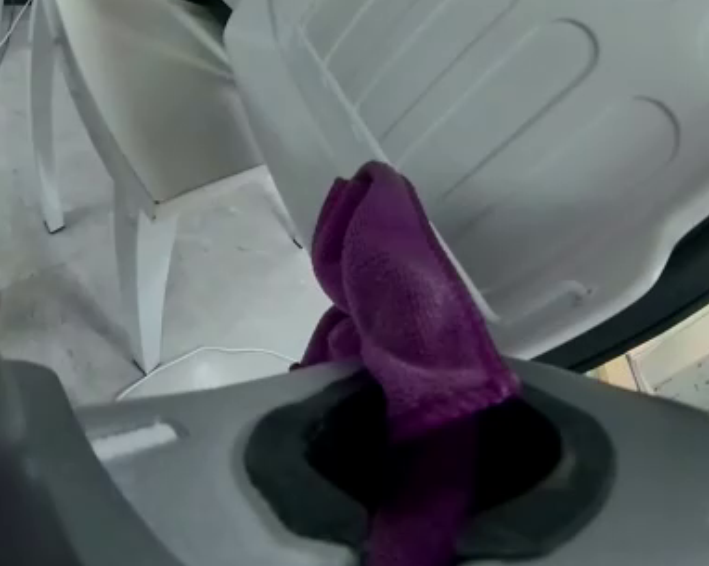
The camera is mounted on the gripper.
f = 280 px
What is the distance between the camera and the purple cloth @ (401,303)?
=> 9.2 centimetres.
Looking at this photo, what's the depth of the point at (535,82)?
=> 9.4 centimetres.
please estimate depth for the point at (561,411)
=> 6.3 centimetres.
The point at (498,69) is how far from the camera?
=> 10.4 centimetres.
